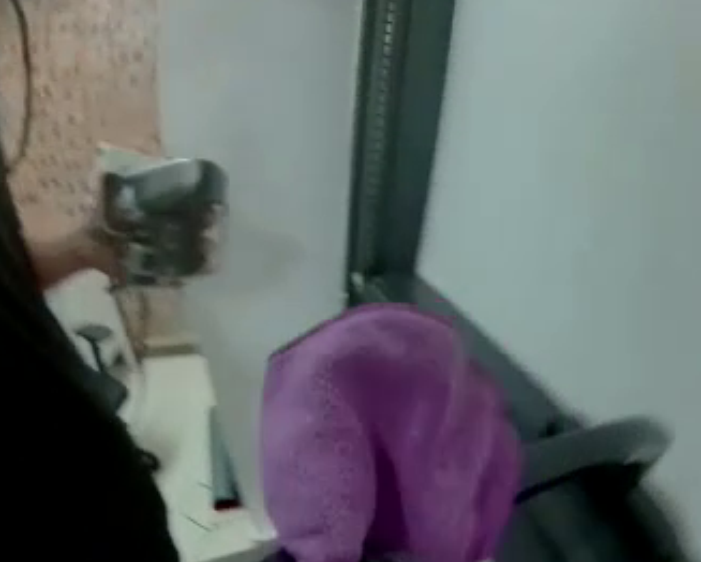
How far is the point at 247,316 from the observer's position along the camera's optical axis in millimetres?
569

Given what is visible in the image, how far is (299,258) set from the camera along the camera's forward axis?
1.828 feet

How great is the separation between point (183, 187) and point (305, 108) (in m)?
0.305

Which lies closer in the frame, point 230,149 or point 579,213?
point 579,213

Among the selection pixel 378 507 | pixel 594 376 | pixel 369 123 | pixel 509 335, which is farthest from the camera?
pixel 369 123

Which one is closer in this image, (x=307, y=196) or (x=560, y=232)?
(x=560, y=232)

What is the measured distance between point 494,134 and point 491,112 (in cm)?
2.6

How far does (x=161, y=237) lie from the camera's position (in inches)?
11.13

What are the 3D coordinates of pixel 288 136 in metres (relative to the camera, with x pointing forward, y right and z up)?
(0.496, -0.090, 0.222)

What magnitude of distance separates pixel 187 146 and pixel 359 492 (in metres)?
0.534

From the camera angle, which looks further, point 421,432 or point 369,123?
point 369,123

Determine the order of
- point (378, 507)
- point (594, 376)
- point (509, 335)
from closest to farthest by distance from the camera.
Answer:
point (378, 507), point (594, 376), point (509, 335)

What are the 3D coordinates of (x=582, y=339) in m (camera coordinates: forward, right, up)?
(0.236, 0.191, -0.037)

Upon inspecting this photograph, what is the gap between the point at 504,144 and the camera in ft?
1.101

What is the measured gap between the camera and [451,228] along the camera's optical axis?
0.430m

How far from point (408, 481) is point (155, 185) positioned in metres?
0.295

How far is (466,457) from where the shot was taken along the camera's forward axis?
0.091 meters

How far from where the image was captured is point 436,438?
0.091 metres

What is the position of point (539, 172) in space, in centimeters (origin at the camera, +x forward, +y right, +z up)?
(29.2, 17.3, 10.9)

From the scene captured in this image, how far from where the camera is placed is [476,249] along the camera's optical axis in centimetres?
38.2

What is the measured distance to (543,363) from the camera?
0.272 m

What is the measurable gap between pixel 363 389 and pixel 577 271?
9.61 inches
